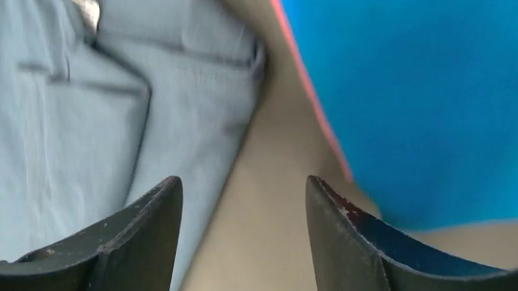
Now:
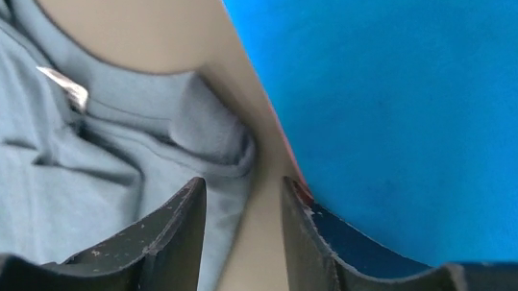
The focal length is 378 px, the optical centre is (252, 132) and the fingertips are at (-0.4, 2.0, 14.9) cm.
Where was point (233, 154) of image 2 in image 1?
[244, 58]
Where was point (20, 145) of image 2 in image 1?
[34, 68]
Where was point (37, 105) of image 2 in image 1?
[51, 25]
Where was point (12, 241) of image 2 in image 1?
[23, 168]
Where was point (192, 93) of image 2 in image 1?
[202, 4]
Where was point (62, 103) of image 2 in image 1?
[76, 20]
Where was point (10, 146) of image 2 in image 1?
[24, 70]
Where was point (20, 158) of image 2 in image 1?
[34, 82]
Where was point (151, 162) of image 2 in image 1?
[160, 73]
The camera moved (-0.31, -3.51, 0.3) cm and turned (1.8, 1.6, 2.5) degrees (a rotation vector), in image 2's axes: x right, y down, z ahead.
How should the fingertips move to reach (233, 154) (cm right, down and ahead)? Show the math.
Match in image 1: (244, 58)
Lens distortion: small
Corrected for the turn = (244, 58) rotated by (-1.8, -1.6, -2.5) degrees = (231, 71)
Parallax in y = 71 − 154 = -83 px
Pixels from centre = 71 − 132 = -61 px
Depth = (focal length × move down − pixels from centre × move ahead) / parallax = (378 × (-3.51) − (-61) × 0.3) / (-83) = (-1326.78 − (-18.3)) / (-83) = -1308.48 / (-83) = 15.8 cm
Right of the camera = (x − centre x) × depth / focal length = (233 − 252) × 15.8 / 378 = -0.8 cm
Down from the camera = (y − centre y) × depth / focal length = (154 − 132) × 15.8 / 378 = 0.9 cm
Offset = (right, down, depth) − fingertips = (-0.8, 0.9, 15.8) − (-0.4, 2.0, 14.9) = (-0.4, -1.1, 0.9) cm
If I closed now, would that point be between the fingertips? maybe
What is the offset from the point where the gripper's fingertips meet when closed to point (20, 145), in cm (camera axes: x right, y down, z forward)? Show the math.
Match in image 1: (34, 68)
Lens distortion: small
Corrected for the turn = (34, 68) rotated by (-1.8, -1.6, -2.5) degrees = (18, 89)
Parallax in y = 89 − 145 = -56 px
Pixels from centre = 89 − 132 = -43 px
Depth = (focal length × move down − pixels from centre × move ahead) / parallax = (378 × (-3.51) − (-43) × 0.3) / (-56) = (-1326.78 − (-12.9)) / (-56) = -1313.88 / (-56) = 23.5 cm
Right of the camera ≈ -14.6 cm
Down from the camera ≈ 0.8 cm
Offset = (right, down, depth) − fingertips = (-14.6, 0.8, 23.5) − (-0.4, 2.0, 14.9) = (-14.2, -1.2, 8.6) cm
If I closed now, would that point be between the fingertips? no
